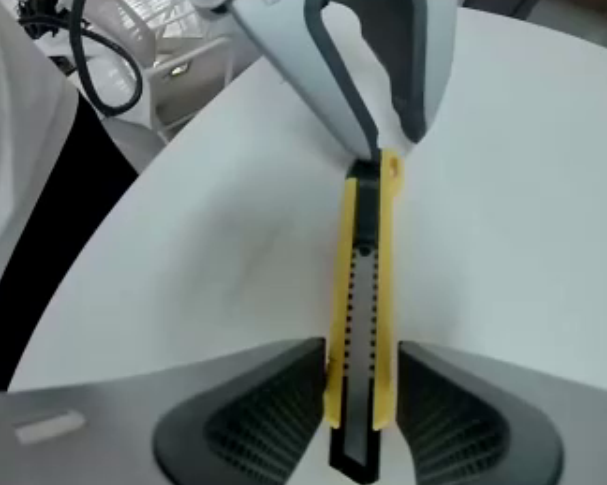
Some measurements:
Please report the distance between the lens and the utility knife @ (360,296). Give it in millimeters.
126 mm.

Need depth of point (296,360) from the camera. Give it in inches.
3.8 in.

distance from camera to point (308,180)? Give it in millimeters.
173 mm.

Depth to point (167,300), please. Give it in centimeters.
15.6 cm.

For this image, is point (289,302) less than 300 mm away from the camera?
Yep.

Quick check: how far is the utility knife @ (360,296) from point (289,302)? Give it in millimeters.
37 mm.

